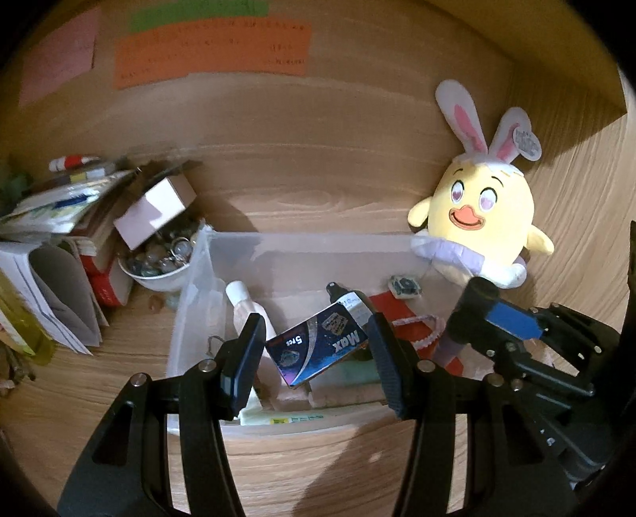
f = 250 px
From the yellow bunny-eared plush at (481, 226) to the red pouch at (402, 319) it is 6 inches.
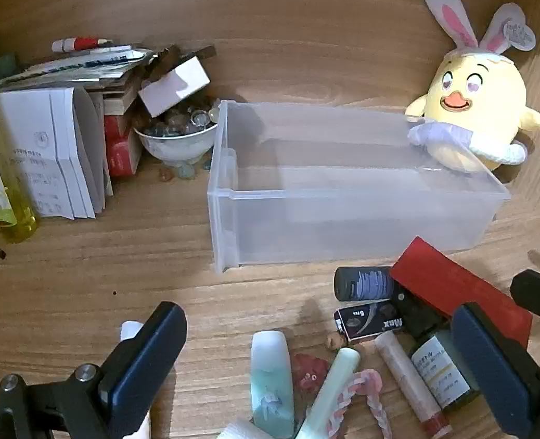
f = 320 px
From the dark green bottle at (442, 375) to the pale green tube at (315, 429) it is 3 inches.
